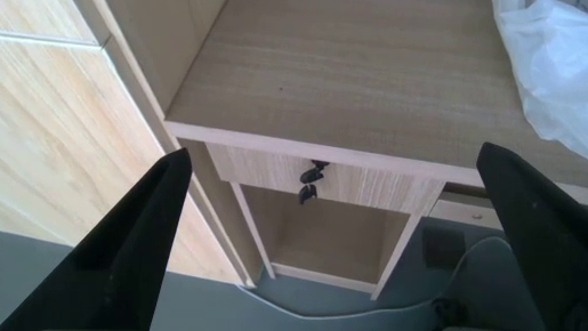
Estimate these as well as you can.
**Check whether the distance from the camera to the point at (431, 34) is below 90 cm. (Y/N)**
Y

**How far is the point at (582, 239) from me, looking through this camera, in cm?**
Somewhere near 8.7 cm.

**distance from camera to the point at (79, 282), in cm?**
I'd estimate 7.8 cm.

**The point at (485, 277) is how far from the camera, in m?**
Around 1.004 m.

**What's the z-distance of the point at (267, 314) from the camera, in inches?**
Maybe 39.0 in.

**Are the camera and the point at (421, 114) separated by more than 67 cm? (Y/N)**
N

